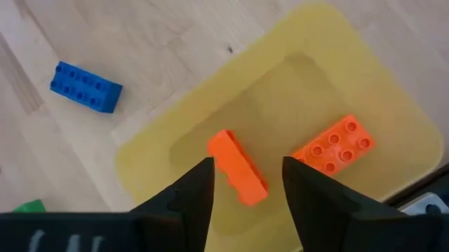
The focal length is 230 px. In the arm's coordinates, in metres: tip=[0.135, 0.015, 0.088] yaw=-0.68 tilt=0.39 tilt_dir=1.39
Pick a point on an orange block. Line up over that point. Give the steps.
Orange block: at (238, 166)
Where the gripper would land: (259, 145)
Error right in the picture: about -0.015 m
Error up in the picture: about -0.013 m
Picture right, in the arm's axes = (cos(yaw), sin(yaw)) = (cos(-0.68), sin(-0.68)) = (0.778, -0.629)
Picture up, in the arm's axes = (-sin(yaw), cos(yaw)) = (0.629, 0.778)
Move = error right * picture right + error up * picture up = -0.015 * (0.778, -0.629) + (-0.013) * (0.629, 0.778) = (-0.020, -0.001) m
Target = tip + move = (0.135, 0.015) + (-0.020, -0.001) = (0.115, 0.014) m
Length of the move = sqrt((-0.020)^2 + (-0.001)^2) = 0.02002 m
Already lined up (within 0.02 m)? 0.02002 >= 0.02, so no
